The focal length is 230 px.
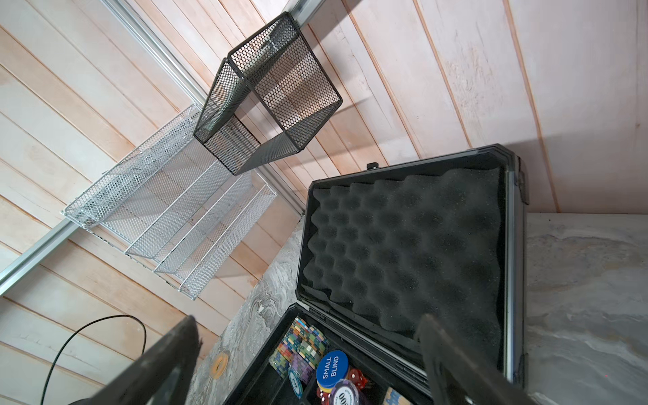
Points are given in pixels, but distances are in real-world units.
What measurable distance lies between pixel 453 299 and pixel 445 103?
23.8 centimetres

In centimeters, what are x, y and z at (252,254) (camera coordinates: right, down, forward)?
(-18.9, 16.6, 74.1)

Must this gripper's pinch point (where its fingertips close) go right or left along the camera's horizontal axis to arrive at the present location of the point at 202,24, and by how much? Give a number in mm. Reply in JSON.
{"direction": "left", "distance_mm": 224}

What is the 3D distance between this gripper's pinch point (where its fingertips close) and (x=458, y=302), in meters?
0.207

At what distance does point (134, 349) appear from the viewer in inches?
22.57

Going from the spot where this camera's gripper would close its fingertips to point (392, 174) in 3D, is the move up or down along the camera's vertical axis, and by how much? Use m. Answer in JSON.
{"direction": "up", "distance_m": 0.085}

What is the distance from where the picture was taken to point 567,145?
0.861 feet

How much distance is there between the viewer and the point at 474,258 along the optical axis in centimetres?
23.0

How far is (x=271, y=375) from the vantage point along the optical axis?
0.212ft

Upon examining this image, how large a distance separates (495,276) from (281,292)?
0.466 metres

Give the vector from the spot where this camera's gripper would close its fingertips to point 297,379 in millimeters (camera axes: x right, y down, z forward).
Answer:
(-20, 197, 239)

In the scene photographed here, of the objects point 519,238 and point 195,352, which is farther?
point 519,238

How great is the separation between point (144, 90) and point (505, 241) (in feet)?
2.543

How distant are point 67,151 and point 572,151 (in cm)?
89.2

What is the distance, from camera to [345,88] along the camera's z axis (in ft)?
1.251

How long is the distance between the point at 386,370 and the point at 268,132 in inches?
20.00

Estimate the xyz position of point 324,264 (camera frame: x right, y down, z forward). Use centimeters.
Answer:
(2.6, 11.2, 42.3)

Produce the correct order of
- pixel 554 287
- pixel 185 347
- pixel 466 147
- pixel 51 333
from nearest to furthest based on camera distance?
pixel 185 347, pixel 554 287, pixel 466 147, pixel 51 333

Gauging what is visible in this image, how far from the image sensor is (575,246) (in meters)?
0.257

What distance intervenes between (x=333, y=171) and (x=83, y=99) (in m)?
0.607

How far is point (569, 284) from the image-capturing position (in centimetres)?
24.0

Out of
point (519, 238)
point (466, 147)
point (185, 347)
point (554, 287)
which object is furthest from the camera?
point (466, 147)

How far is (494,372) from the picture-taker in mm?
61

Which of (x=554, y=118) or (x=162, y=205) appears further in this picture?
(x=162, y=205)

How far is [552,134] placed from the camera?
264 millimetres

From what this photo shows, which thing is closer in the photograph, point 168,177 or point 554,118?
point 554,118

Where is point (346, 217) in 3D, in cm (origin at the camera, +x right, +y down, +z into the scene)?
(6.3, 2.9, 40.4)
